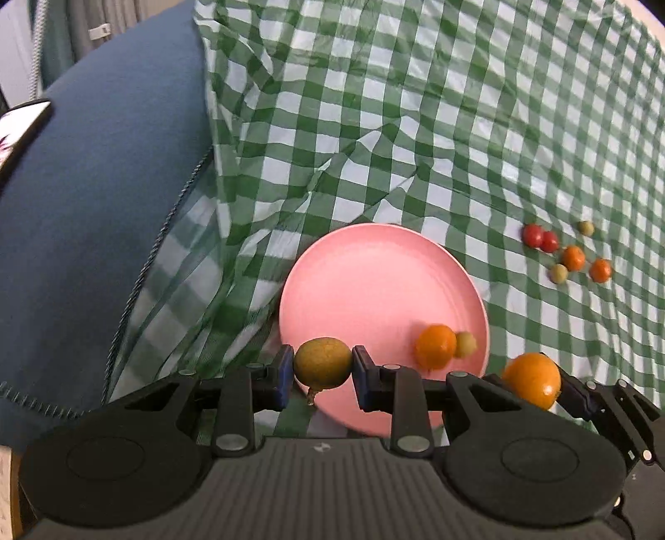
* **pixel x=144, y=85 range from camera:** 191 millimetres
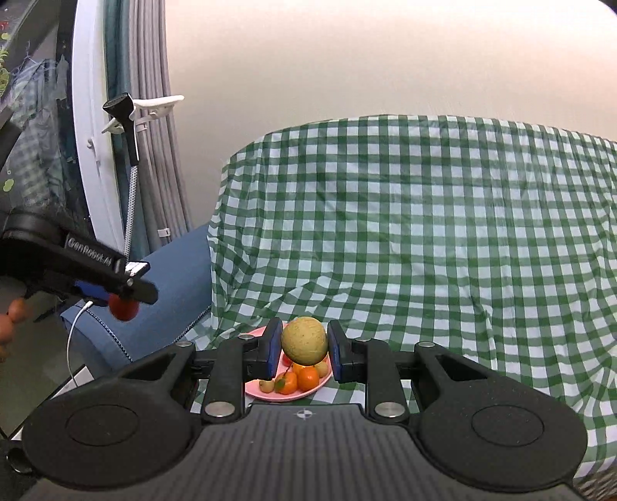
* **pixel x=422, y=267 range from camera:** 694 millimetres
